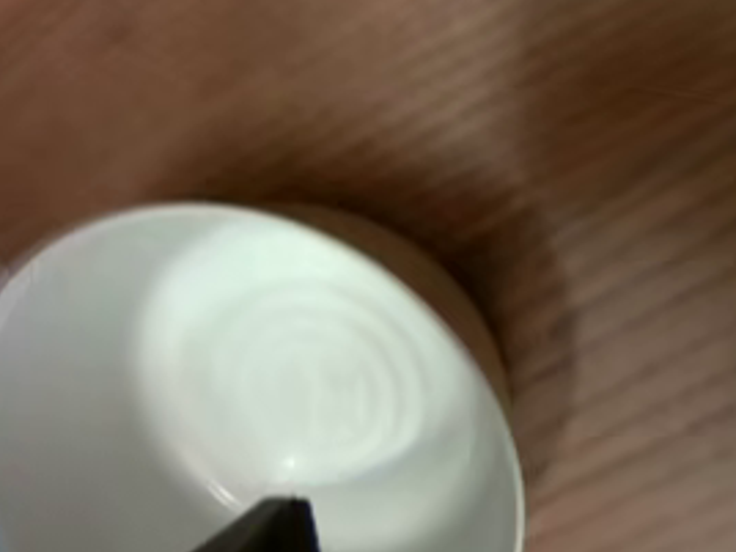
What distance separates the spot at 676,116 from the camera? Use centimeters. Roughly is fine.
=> 18 cm
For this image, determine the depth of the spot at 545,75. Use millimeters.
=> 189 mm
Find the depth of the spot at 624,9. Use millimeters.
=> 178 mm
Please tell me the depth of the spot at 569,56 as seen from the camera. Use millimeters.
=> 185 mm
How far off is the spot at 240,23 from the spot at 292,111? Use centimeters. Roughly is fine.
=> 2 cm
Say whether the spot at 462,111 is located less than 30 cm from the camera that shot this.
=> yes
